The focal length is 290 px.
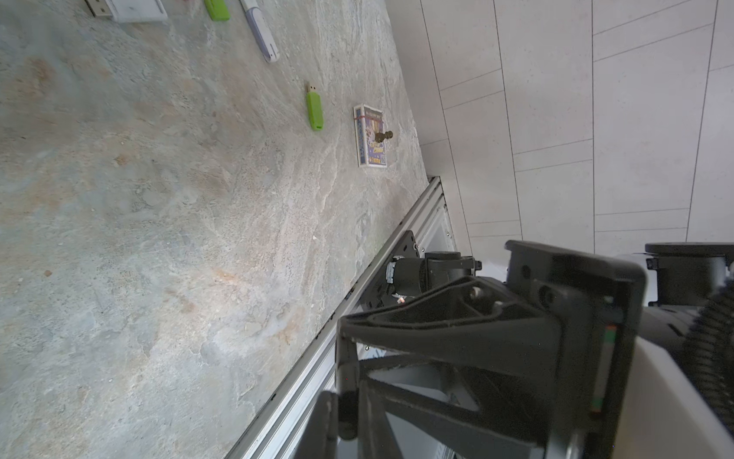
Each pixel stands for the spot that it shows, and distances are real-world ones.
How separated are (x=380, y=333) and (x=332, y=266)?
28.3 cm

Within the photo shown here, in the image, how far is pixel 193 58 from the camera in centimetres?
25.6

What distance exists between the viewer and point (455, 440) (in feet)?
0.367

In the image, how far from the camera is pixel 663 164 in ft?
1.815

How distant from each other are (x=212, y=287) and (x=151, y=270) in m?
0.052

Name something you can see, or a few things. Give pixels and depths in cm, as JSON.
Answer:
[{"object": "small printed box", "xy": [370, 136], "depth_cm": 46.3}]

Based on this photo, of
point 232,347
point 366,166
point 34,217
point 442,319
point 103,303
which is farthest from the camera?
point 366,166

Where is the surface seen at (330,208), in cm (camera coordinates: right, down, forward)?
(-5.3, -2.6, 40.1)

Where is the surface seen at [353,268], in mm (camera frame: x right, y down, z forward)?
(-22, 56, 439)

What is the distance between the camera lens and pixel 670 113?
51.7cm

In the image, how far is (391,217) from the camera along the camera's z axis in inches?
21.32

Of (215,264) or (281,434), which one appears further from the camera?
(281,434)

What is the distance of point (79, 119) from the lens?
19.0cm

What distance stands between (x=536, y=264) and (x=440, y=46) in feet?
1.962

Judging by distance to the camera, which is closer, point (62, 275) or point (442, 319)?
point (442, 319)

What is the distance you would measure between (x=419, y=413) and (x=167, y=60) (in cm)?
30.1

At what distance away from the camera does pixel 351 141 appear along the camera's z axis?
450 mm

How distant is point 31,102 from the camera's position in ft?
0.562
